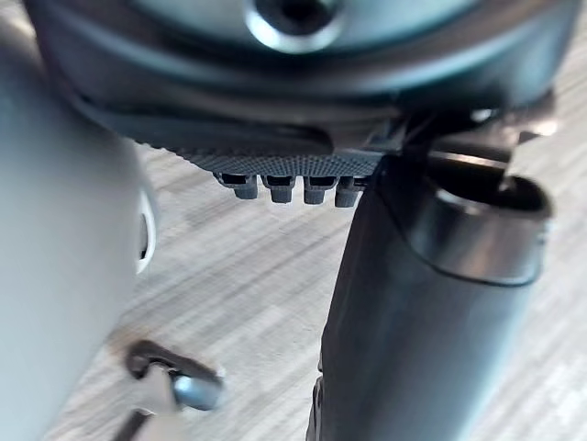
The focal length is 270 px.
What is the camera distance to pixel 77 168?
0.100 metres

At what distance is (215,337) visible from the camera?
1.957ft

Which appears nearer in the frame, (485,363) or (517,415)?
(485,363)

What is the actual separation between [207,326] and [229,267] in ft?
0.436

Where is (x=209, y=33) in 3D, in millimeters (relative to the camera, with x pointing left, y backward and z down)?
(15, -43, -32)

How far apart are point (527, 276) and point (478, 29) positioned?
4.1cm

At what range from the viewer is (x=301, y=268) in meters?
0.666

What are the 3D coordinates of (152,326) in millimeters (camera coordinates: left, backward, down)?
(312, -560, 185)

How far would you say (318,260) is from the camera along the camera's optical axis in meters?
0.680

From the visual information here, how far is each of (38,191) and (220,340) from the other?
1.885ft

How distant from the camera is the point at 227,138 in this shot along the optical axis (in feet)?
0.199

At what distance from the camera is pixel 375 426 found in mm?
68

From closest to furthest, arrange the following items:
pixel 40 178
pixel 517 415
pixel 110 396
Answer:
pixel 40 178 < pixel 110 396 < pixel 517 415

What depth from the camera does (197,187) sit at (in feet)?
1.971

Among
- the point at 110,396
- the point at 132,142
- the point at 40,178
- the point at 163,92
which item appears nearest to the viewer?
the point at 163,92

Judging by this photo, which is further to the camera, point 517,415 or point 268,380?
point 517,415

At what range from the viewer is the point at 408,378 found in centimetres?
5.9

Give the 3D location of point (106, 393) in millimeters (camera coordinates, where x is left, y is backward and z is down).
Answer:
(386, -529, 306)

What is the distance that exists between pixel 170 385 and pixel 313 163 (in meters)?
0.624

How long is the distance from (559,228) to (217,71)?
4.265ft

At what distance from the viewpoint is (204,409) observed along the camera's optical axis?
561mm

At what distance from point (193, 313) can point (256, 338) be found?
148mm

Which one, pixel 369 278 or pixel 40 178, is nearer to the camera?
pixel 369 278
